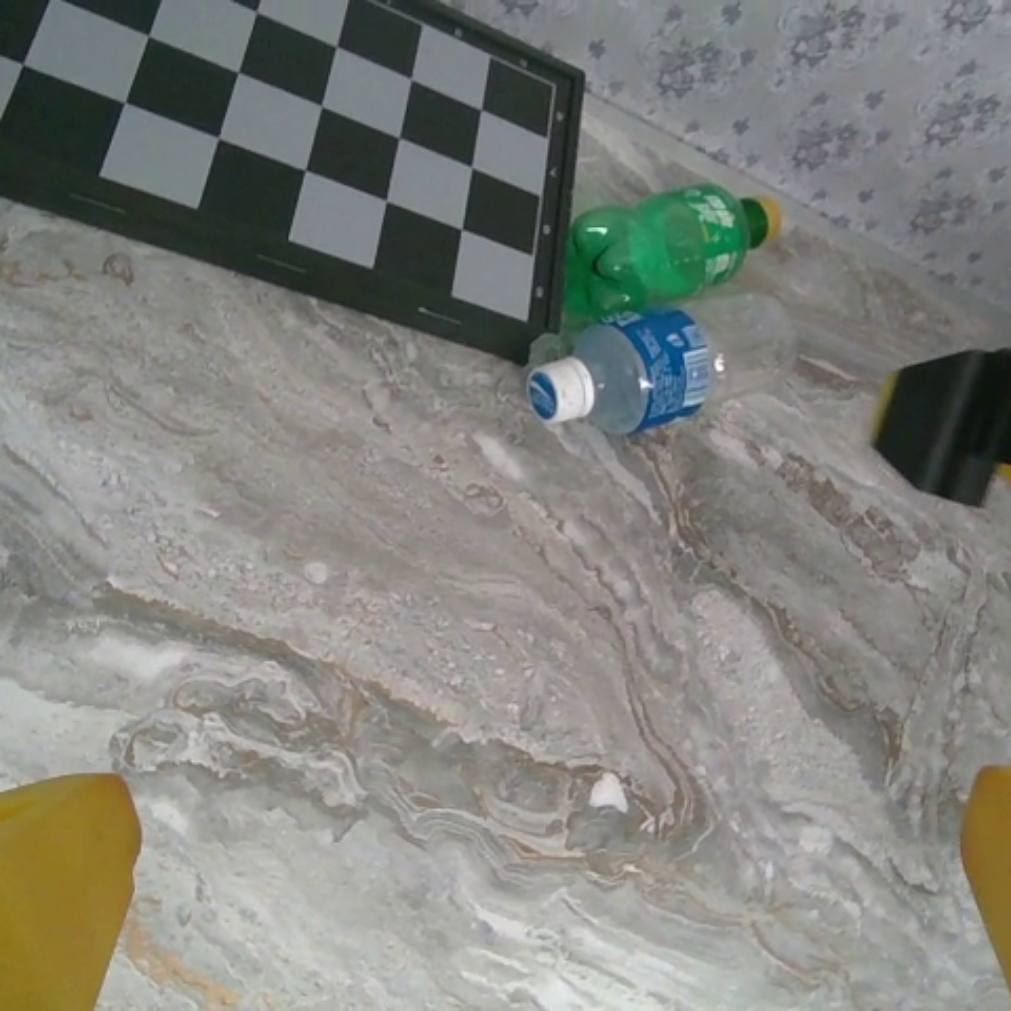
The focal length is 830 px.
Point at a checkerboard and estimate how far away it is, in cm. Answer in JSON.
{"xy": [367, 156], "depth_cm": 40.5}
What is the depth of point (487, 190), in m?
0.431
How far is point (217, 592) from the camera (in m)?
0.358
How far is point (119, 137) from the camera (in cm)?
35.3
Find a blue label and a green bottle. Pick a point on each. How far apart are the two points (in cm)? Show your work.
Blue label: pixel (666, 338), depth ≈ 42.3 cm
Green bottle: pixel (647, 253), depth ≈ 45.0 cm
Offset in the image plane ≈ 5.2 cm
Depth offset = 45.0 - 42.3 = 2.7 cm
Straight-line distance = √(offset in the image plane² + depth offset²) = √(5.2² + 2.7²) = 5.9 cm
